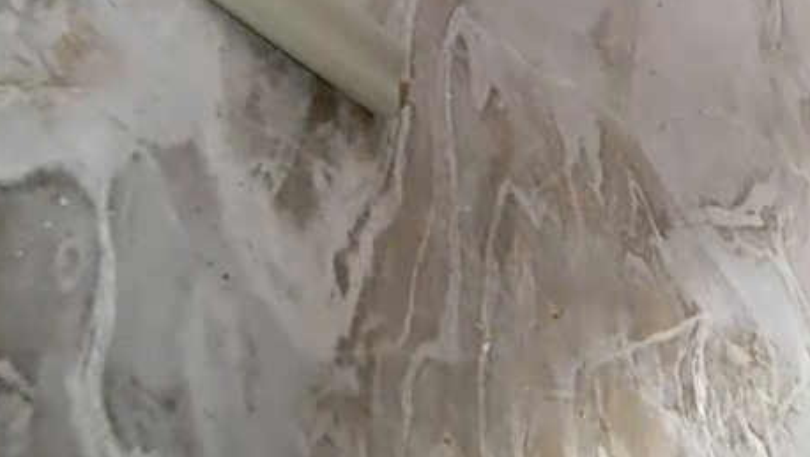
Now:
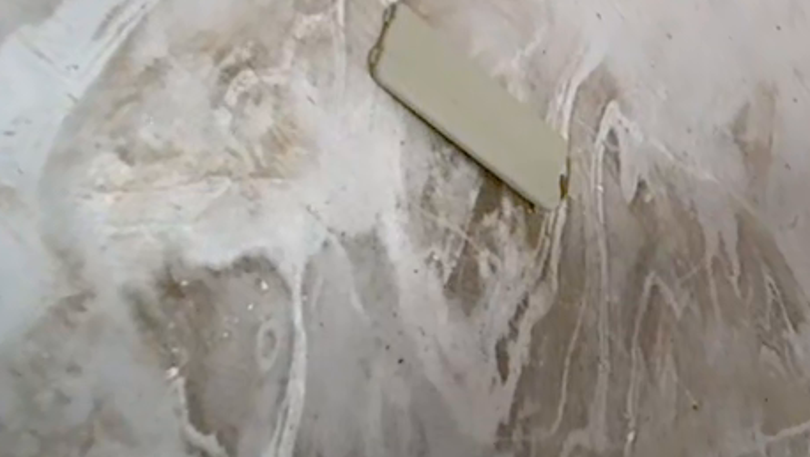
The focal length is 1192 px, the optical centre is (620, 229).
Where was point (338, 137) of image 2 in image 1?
[146, 43]
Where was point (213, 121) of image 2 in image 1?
out of view
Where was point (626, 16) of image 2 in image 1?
out of view
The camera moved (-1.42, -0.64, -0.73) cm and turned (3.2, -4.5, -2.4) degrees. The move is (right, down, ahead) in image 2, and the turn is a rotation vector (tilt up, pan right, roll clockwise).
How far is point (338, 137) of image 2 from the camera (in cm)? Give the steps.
Match in image 1: (146, 43)
Lens distortion: small, but non-square pixels can throw off triangulation
Depth ~ 25.2 cm
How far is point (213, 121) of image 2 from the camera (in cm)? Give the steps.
Match in image 1: out of view, so can't triangulate
Depth ~ 22.5 cm
